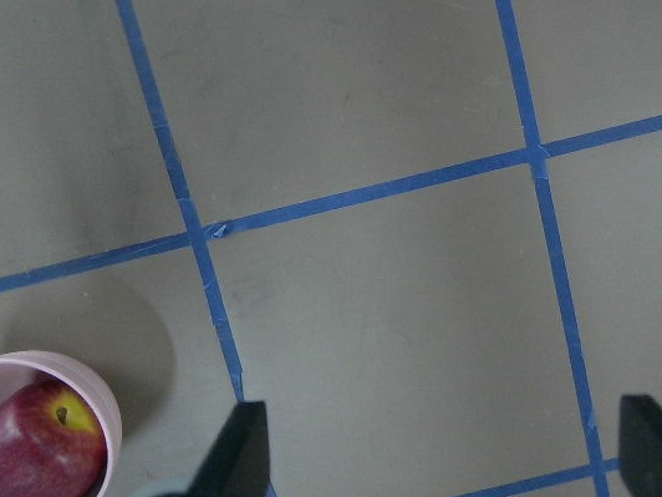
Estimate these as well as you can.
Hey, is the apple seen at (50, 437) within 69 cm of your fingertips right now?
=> yep
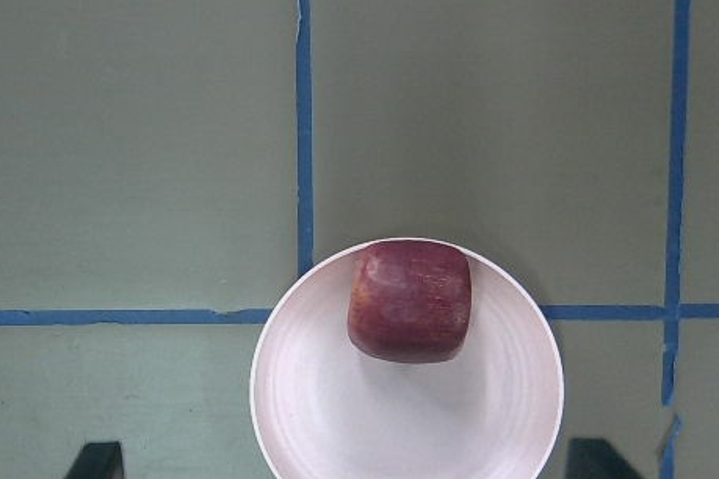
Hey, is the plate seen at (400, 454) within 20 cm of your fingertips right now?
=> nope
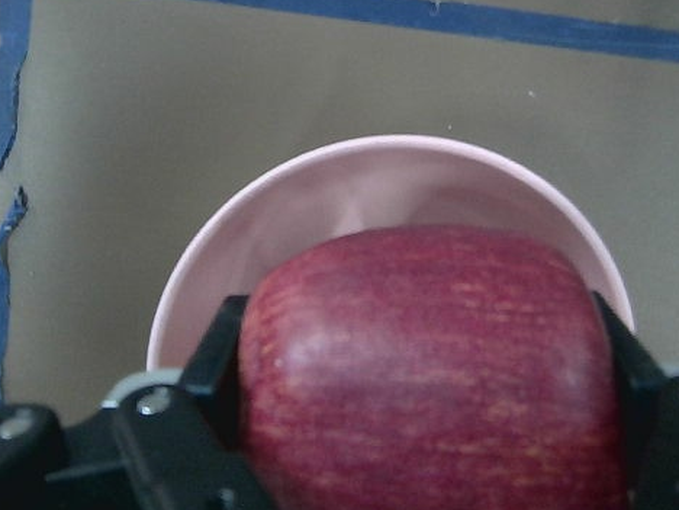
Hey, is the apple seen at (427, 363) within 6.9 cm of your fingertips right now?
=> yep
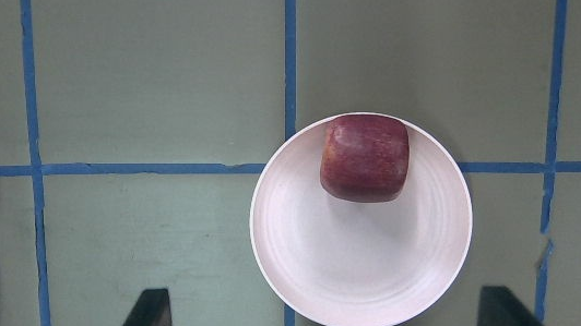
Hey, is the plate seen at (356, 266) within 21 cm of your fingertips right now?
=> nope
